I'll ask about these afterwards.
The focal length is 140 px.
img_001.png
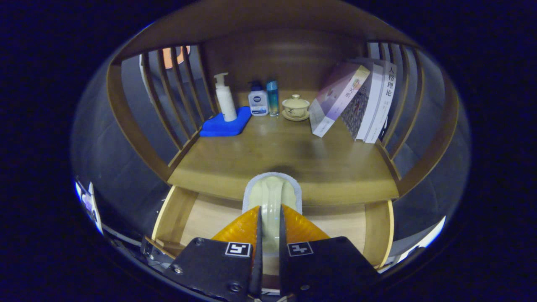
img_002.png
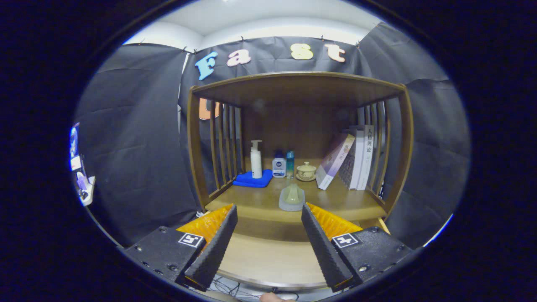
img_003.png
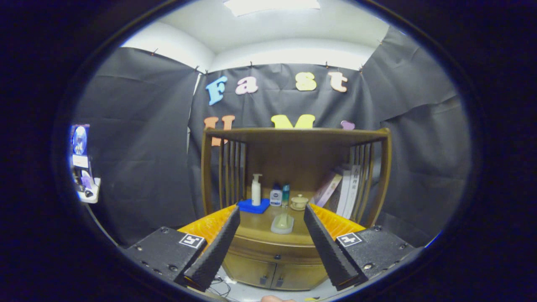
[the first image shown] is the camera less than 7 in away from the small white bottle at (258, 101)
No
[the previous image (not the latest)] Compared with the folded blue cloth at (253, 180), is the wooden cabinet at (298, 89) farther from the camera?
No
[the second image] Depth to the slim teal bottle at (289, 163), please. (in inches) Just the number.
22.7
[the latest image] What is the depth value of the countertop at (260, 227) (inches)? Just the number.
17.0
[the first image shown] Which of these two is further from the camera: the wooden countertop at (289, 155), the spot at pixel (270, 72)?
spot at pixel (270, 72)
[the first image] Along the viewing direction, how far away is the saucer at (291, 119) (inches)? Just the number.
15.3
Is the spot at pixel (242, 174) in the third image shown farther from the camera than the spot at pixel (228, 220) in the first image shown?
Yes
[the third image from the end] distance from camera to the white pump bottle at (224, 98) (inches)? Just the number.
14.2
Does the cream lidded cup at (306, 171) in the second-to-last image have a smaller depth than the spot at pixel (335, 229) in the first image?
No
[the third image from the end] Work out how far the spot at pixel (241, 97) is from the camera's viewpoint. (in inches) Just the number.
17.0
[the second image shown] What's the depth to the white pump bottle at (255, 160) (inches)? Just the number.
22.1
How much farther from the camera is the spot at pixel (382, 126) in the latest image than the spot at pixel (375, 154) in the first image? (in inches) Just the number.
20.9
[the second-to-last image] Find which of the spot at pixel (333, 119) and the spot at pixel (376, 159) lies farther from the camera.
spot at pixel (333, 119)
